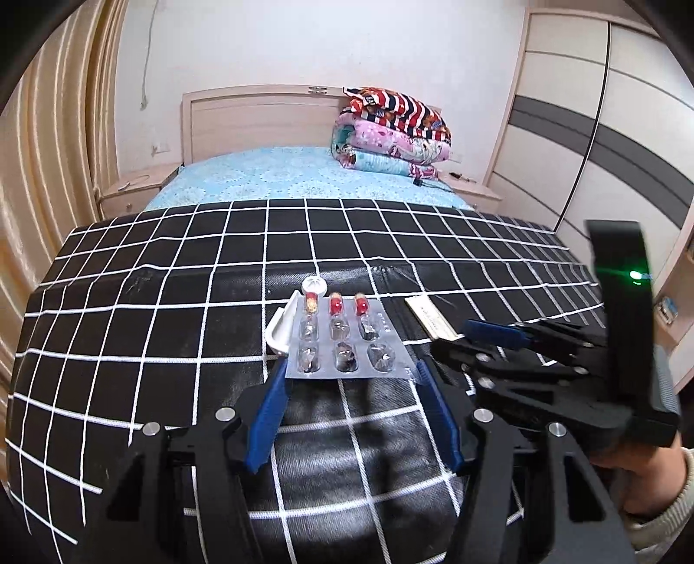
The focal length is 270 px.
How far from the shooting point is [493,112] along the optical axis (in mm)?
1581

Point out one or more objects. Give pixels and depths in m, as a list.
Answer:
- white tray (282, 326): 0.166 m

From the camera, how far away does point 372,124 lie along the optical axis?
120.2cm

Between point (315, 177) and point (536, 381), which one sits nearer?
point (536, 381)

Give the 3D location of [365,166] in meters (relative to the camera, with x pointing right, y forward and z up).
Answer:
(0.060, 1.344, 0.712)

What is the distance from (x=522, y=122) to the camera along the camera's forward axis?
1.481 m

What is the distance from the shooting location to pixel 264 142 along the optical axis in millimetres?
1472

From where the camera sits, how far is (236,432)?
0.069 metres

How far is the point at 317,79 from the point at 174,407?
1.840 m

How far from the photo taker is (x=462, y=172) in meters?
1.957

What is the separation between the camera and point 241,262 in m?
0.234

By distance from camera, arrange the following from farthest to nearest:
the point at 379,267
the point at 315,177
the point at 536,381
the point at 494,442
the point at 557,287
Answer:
the point at 315,177 → the point at 557,287 → the point at 379,267 → the point at 536,381 → the point at 494,442

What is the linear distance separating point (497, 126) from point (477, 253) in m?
2.213

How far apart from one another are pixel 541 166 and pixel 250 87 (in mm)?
2087

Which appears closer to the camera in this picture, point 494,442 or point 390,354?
point 494,442

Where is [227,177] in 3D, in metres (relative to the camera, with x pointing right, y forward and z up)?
(-0.613, 1.098, 0.576)

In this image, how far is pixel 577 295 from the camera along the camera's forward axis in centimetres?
29.8

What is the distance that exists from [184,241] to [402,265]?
9.29 inches
